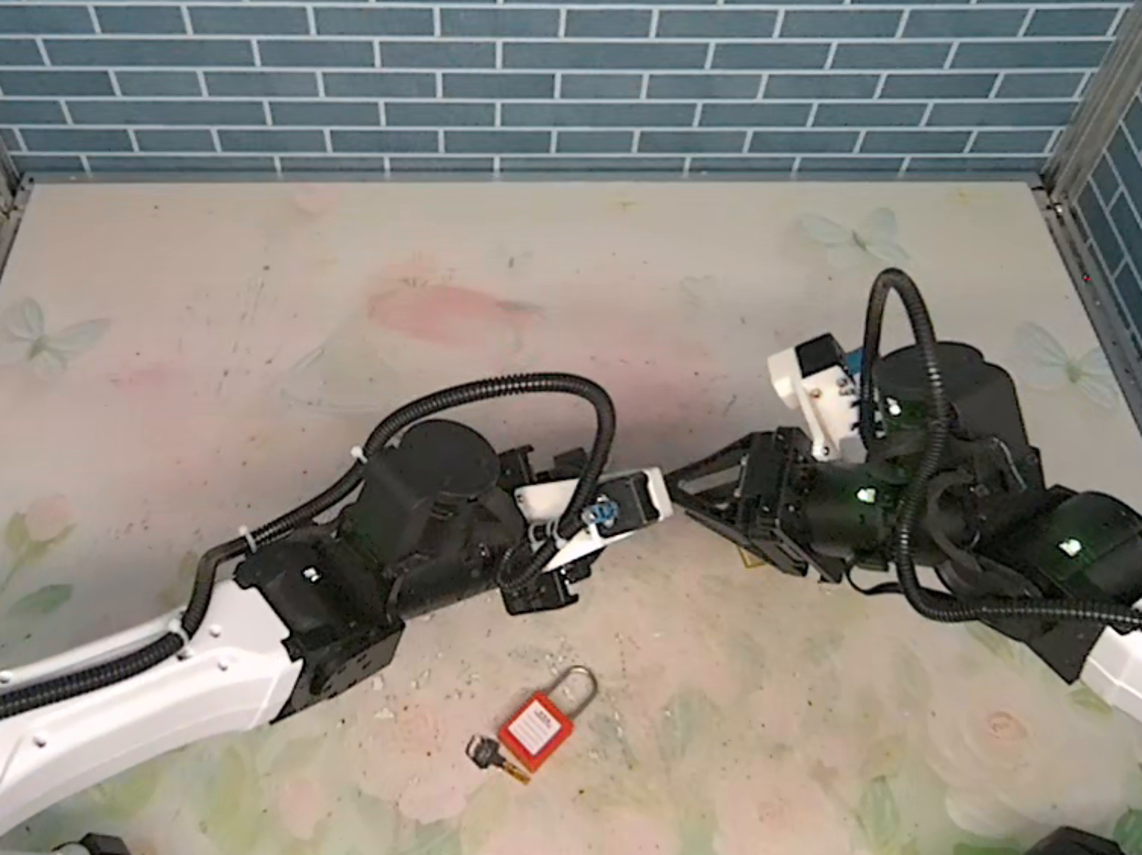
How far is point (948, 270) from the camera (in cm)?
117.6
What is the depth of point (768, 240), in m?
1.194
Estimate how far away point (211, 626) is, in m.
0.552
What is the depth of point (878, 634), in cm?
91.0
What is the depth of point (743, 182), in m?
1.258
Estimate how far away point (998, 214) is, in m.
1.228
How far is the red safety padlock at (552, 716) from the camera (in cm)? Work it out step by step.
Endpoints: (509, 759), (595, 673)
Real size ≈ 9.4 cm
Size in the image = √((595 − 509)² + (759 − 673)²) = 122 px
Focal length ≈ 1120 px
Distance = focal length × real size / size in the image = 1120 × 9.4 / 122 = 86.3 cm
